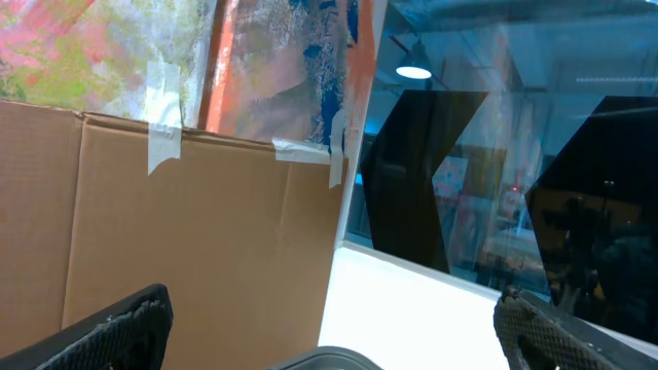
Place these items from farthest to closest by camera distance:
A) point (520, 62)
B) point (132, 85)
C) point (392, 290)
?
point (392, 290)
point (520, 62)
point (132, 85)

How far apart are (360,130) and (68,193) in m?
0.666

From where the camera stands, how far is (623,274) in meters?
0.600

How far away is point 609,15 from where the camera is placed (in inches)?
24.79

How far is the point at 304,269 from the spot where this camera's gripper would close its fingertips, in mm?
761

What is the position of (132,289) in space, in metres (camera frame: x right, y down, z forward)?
(-0.303, 0.158, 0.504)

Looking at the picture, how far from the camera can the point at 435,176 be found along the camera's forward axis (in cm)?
81.3

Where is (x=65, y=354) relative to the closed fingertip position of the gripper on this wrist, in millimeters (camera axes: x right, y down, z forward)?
(-48, -3, -34)

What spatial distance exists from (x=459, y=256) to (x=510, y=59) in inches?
17.87

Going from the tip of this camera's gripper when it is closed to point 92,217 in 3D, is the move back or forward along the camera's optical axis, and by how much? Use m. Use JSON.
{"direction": "forward", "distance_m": 0.349}

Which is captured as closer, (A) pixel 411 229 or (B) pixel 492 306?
(B) pixel 492 306

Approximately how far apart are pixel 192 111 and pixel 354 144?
46.7cm

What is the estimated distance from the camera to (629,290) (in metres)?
0.594

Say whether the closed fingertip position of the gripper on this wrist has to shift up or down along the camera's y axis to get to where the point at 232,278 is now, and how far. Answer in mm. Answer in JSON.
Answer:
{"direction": "down", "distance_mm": 148}

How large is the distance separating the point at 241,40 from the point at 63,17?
25.2 cm

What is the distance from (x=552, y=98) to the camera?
2.222 ft

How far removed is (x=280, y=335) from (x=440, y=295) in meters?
0.393

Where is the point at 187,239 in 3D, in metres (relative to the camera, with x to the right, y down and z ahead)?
(-0.242, 0.091, 0.560)

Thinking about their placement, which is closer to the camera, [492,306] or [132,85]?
[132,85]

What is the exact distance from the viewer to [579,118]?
2.131 ft

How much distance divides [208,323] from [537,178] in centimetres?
71.8

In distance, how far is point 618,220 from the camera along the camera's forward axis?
0.608 meters

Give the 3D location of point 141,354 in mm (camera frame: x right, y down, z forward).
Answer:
(-49, 43, 85)

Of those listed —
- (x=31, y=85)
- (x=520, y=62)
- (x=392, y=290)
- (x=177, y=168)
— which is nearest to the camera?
(x=31, y=85)

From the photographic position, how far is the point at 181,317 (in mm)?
581

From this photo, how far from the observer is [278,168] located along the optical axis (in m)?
0.696

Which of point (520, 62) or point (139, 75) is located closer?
point (139, 75)
